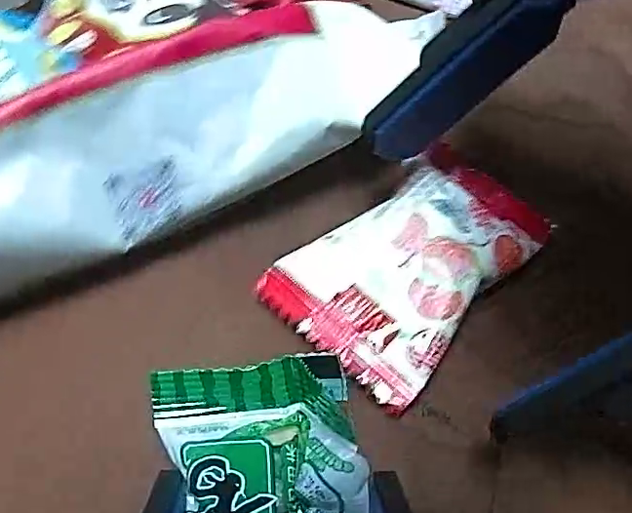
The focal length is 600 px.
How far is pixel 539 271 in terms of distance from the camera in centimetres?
16.2

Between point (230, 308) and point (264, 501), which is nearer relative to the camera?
point (264, 501)

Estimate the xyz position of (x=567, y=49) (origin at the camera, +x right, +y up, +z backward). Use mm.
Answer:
(96, 82, -208)

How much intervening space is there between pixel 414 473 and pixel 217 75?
105mm

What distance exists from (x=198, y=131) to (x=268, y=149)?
0.057 ft

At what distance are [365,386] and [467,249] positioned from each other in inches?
1.80

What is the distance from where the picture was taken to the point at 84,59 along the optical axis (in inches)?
6.16

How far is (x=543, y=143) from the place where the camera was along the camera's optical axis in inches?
7.22

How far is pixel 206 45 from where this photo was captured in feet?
0.455

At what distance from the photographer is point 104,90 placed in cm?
13.0

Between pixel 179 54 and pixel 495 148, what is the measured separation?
0.099m

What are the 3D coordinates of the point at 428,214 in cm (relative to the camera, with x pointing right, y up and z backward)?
(3.0, 1.2, -15.9)

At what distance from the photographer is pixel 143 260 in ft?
0.526

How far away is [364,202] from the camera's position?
0.173 meters

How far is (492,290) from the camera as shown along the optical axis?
15.9 centimetres

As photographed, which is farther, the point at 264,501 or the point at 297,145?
the point at 297,145

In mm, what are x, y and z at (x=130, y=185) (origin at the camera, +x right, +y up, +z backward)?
(-43, 17, -136)

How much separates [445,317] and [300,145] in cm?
5.5

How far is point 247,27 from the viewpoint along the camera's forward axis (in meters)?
0.143
